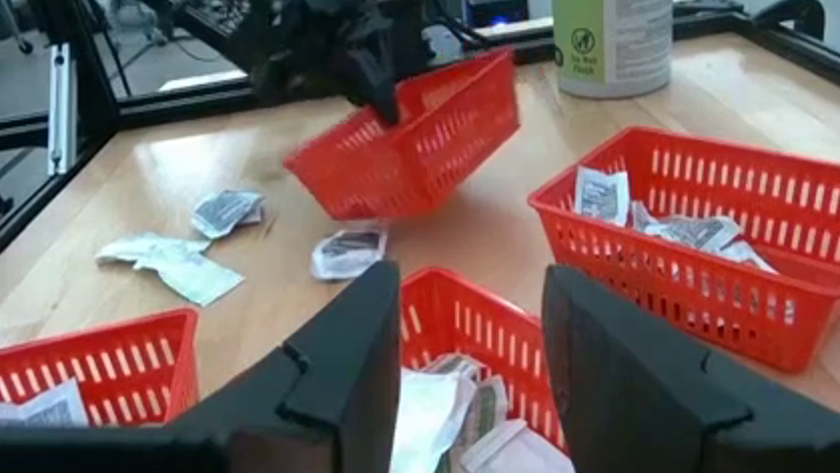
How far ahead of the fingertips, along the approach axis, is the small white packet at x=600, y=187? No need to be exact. 24 cm
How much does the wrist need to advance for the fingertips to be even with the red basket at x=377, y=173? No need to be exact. 30 cm
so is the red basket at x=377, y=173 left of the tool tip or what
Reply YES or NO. YES
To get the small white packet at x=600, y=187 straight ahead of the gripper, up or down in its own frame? Down
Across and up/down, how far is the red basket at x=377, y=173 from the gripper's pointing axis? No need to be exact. Left by 3 cm, then down by 8 cm
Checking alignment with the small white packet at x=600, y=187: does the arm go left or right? Right
